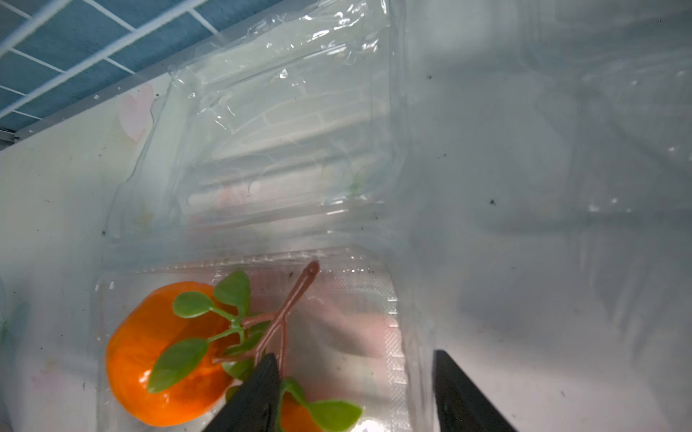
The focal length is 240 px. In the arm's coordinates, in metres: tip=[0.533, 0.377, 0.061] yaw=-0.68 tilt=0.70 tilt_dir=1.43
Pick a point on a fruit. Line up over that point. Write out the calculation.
Fruit: pixel (152, 329)
Going straight down, the gripper lands at: (378, 333)
Gap right in the image ~ -0.098 m
Gap up in the image ~ 0.003 m
Image right, in the arm's axes = (cos(yaw), sin(yaw)) = (cos(-0.68), sin(-0.68)) = (0.778, -0.629)
Image up, in the arm's axes = (-sin(yaw), cos(yaw)) = (0.629, 0.778)
Move = gap right * image right + gap up * image up = -0.098 * (0.778, -0.629) + 0.003 * (0.629, 0.778) = (-0.074, 0.064) m
Target = tip + move = (0.533, 0.377) + (-0.074, 0.064) = (0.459, 0.441) m
Length of the move = sqrt((-0.074)**2 + 0.064**2) = 0.098 m
Lined up before the move (within 0.02 m)? 0.098 >= 0.02, so no
